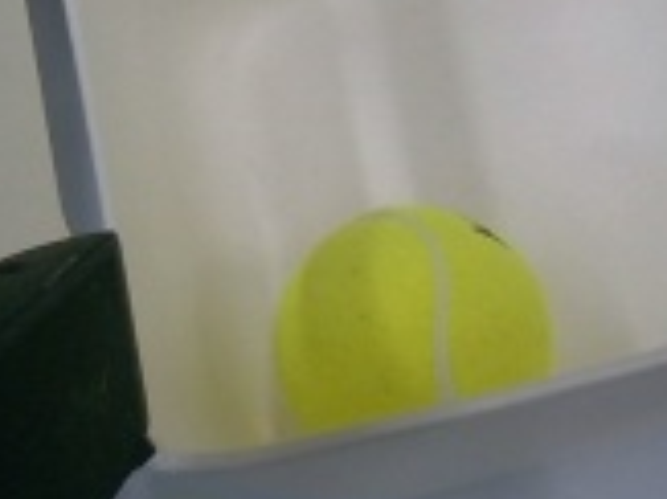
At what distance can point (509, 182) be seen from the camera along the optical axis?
267 mm

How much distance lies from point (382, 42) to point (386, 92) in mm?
17

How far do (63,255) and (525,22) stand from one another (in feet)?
0.74

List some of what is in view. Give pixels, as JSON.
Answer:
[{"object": "single ball", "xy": [415, 321]}]

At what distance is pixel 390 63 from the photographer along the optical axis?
0.941ft

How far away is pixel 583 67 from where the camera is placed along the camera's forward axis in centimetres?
27.7

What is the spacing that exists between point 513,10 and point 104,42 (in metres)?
0.13

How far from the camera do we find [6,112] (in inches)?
6.03

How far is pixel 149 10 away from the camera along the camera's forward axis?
25.2 cm

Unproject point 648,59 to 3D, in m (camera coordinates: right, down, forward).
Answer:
(0.101, -0.061, 0.274)

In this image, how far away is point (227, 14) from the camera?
28.2 centimetres

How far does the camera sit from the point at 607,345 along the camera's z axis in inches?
9.59

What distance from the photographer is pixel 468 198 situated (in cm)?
26.8

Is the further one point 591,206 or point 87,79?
point 591,206

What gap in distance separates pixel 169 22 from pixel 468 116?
9.1 cm

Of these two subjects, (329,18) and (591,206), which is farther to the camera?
(329,18)

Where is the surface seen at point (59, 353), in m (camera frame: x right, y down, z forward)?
(-0.023, 0.009, 0.082)
